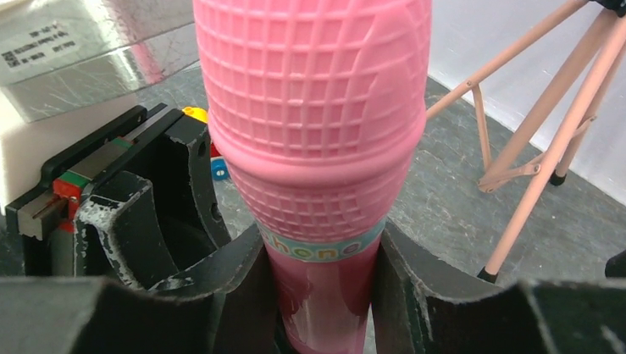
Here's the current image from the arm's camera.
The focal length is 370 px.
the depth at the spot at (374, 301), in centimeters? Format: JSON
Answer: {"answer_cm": 10.6}
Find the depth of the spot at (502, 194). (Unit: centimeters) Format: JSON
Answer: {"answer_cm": 52.0}
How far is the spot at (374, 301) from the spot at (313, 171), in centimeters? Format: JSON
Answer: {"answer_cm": 5.9}
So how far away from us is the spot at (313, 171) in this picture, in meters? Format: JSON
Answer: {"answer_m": 0.063}
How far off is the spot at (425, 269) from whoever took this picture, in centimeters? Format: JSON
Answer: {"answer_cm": 8.2}
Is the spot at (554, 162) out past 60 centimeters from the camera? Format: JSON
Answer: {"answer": false}
